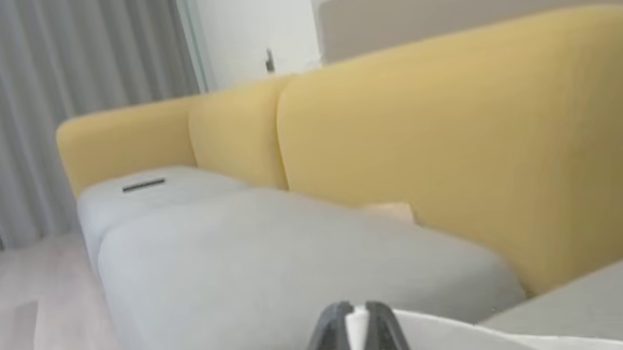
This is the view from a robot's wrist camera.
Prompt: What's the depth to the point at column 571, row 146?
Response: 72.9 cm

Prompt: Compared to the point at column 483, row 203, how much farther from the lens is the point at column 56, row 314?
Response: 103.7 cm

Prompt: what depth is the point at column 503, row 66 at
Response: 82.4 cm

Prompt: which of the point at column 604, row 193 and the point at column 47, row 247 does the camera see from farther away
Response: The point at column 47, row 247

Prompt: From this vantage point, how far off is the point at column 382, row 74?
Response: 115.5 cm

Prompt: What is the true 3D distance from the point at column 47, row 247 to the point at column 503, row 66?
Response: 295.6 cm

